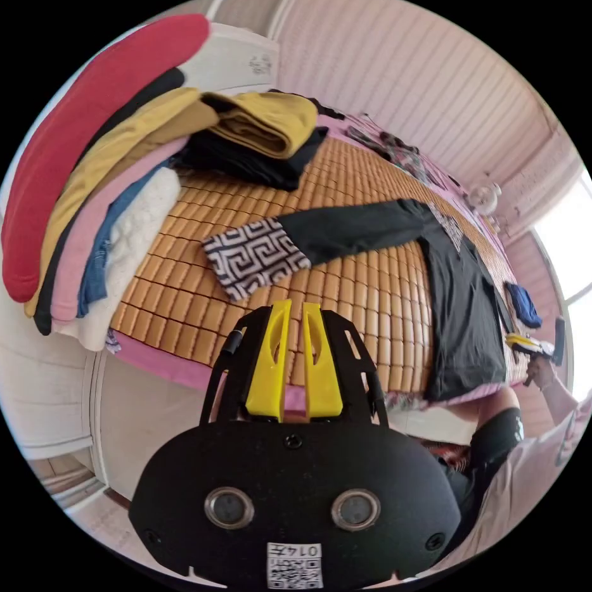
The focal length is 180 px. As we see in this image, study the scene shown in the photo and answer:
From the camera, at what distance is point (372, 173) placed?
470mm

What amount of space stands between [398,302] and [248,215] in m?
0.297

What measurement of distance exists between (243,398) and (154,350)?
0.199m

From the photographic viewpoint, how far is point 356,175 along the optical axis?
42.7 centimetres

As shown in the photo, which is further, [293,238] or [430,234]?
[430,234]

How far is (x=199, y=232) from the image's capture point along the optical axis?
0.250 metres

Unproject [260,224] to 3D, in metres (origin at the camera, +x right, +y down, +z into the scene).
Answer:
(-0.057, -0.113, 0.268)

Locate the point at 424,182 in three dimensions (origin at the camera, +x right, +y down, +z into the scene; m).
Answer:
(0.626, -0.564, 0.628)

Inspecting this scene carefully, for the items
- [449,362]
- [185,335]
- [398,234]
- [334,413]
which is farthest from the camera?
[398,234]

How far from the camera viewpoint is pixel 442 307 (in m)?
0.302

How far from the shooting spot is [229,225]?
265mm

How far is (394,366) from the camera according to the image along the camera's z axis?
23.2cm

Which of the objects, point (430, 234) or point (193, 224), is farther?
point (430, 234)

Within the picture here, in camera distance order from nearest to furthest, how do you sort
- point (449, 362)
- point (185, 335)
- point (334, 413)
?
point (334, 413) → point (185, 335) → point (449, 362)

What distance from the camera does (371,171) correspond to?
474 mm

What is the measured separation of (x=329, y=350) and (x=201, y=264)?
223 mm

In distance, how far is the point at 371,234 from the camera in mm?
320

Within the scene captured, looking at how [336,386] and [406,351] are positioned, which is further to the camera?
[406,351]

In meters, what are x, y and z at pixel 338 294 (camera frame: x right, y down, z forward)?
(0.063, -0.002, 0.257)

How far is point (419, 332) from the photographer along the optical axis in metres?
0.263

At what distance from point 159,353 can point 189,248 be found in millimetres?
153

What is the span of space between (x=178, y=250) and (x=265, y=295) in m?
0.153

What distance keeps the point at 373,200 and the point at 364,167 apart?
8.03 inches
